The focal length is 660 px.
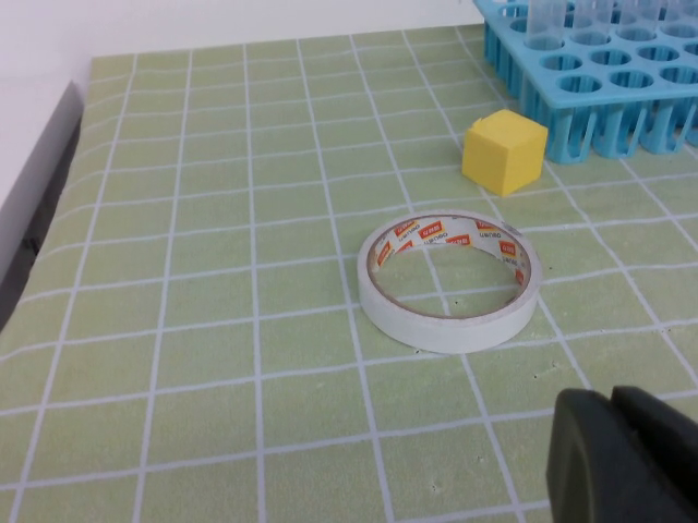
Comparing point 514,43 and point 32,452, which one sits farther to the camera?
point 514,43

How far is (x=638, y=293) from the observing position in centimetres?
36.5

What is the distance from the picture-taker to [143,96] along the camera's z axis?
58.8 cm

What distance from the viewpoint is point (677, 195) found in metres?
0.438

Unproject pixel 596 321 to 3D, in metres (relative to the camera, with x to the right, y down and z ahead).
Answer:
(0.128, 0.027, 0.349)

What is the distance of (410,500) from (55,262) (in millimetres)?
265

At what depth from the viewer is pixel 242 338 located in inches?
13.77

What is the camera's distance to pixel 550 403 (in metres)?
0.309

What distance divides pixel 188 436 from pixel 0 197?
29.1 centimetres

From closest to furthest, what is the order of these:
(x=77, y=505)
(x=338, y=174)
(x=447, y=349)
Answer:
(x=77, y=505), (x=447, y=349), (x=338, y=174)

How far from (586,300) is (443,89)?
280mm

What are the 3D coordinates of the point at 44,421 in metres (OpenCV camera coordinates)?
(-0.144, 0.071, 0.313)

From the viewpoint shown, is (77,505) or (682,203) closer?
(77,505)

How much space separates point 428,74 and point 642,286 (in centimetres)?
31.1

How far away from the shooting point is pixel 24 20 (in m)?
0.635

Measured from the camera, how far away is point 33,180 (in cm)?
54.2

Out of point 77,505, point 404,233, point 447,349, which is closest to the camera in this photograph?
point 77,505

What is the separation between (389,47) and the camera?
0.655 meters

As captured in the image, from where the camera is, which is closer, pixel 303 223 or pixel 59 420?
pixel 59 420

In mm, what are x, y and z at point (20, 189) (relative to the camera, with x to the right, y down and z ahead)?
(-255, -62, 516)

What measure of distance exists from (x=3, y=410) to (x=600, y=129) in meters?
0.408

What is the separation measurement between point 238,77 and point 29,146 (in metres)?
0.188

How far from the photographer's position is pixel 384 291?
37.3 centimetres
